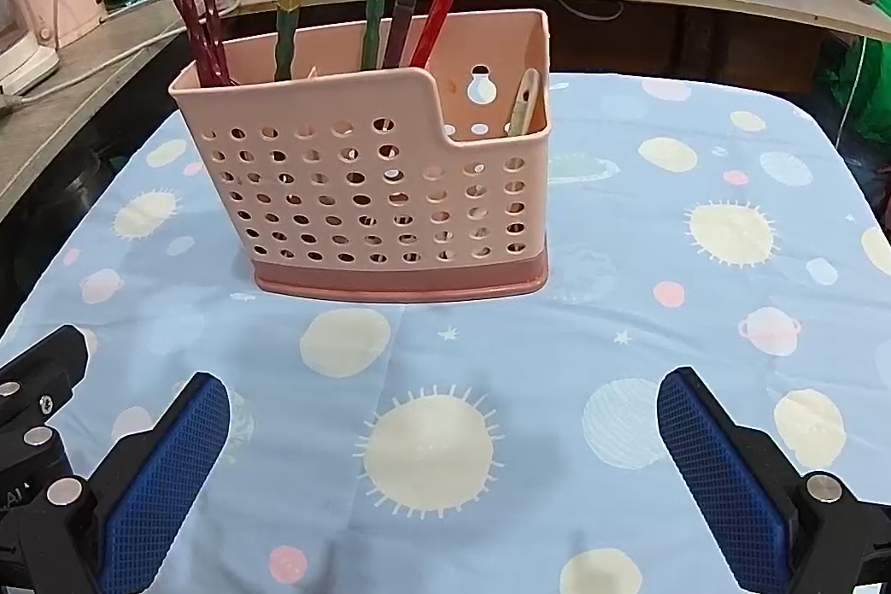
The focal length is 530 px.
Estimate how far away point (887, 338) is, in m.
0.241
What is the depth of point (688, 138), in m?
0.401
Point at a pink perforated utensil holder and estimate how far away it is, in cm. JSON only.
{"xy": [380, 183], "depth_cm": 25.5}
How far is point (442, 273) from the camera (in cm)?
30.0
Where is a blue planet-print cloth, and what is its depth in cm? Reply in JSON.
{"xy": [447, 549], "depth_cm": 20.5}
